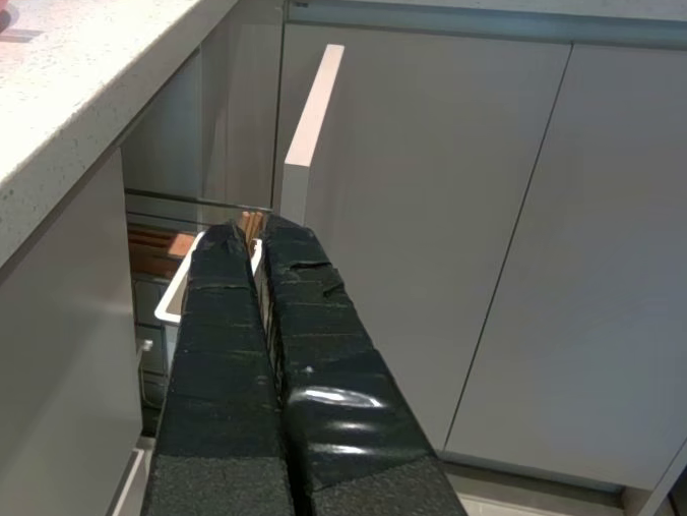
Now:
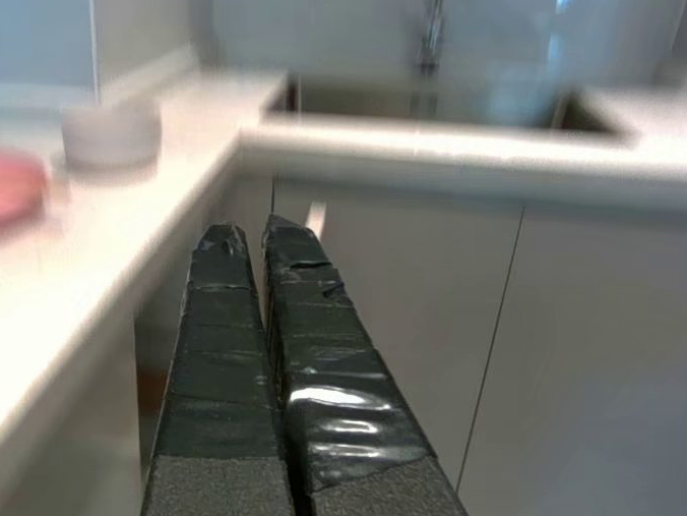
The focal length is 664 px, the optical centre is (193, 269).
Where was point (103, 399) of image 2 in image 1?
[85, 243]
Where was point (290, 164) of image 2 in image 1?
out of view
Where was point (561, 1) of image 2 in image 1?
out of view
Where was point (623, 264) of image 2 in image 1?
[685, 104]
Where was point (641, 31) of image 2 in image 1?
out of view
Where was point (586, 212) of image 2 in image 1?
[649, 41]
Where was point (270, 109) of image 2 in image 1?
out of view
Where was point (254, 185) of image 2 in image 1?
[261, 19]
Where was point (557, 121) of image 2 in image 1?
out of view
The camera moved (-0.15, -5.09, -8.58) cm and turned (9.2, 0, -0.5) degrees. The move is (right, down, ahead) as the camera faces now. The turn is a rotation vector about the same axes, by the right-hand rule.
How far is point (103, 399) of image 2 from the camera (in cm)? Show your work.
In image 1: (85, 243)
Lens distortion: small
Without the rotation = (85, 243) rotated by (-9.2, 0, 0.5) degrees = (84, 349)
Shift in y = 349 − 399 = -50 px
Pixels from centre = 349 − 269 = 80 px
Depth = (focal length × move down − pixels from centre × move ahead) / shift = (664 × (-5.09) − 80 × (-8.58)) / (-50) = (-3379.76 − (-686.4)) / (-50) = -2693.36 / (-50) = 53.9 cm
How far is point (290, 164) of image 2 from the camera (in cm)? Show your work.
In image 1: out of view, so can't triangulate
Depth by eye ≈ 86.3 cm
